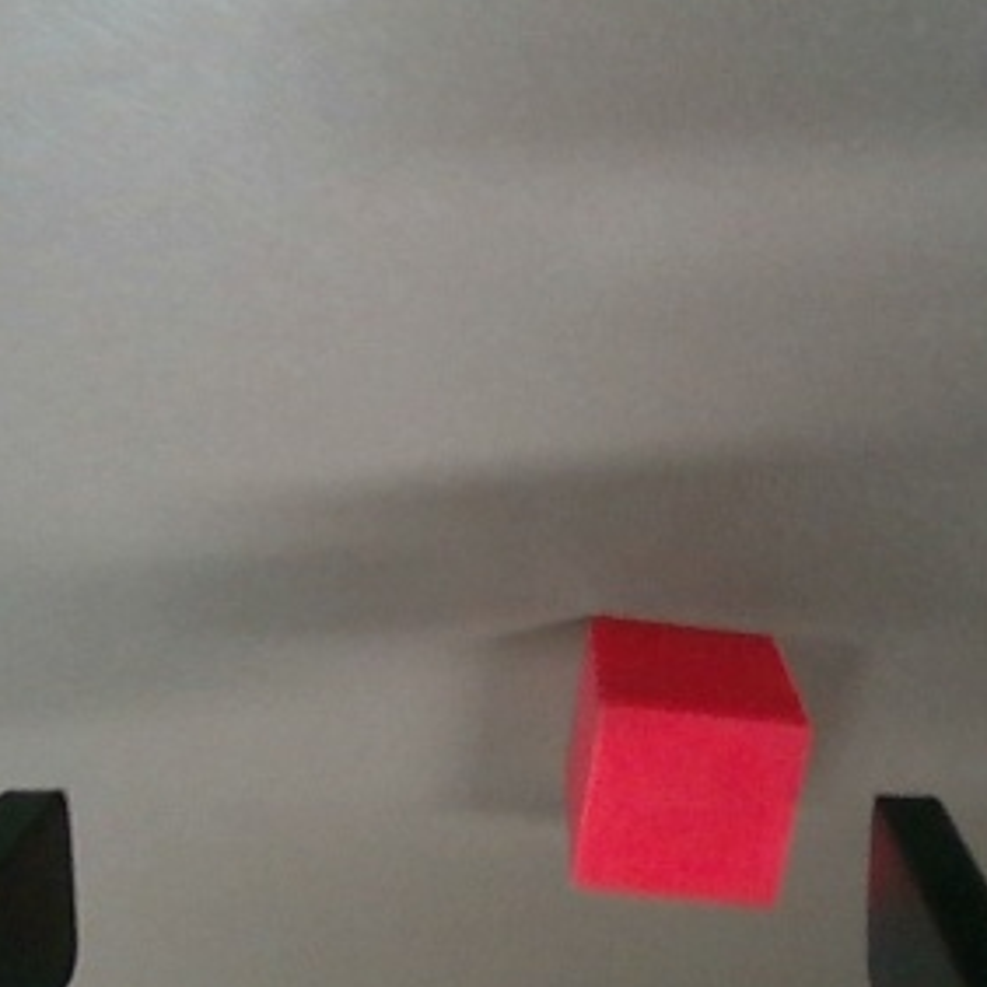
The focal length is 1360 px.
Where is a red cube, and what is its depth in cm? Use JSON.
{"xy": [684, 771], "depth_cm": 21.5}
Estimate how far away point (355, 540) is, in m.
0.24
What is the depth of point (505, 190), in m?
0.23
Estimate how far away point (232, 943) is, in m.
0.26
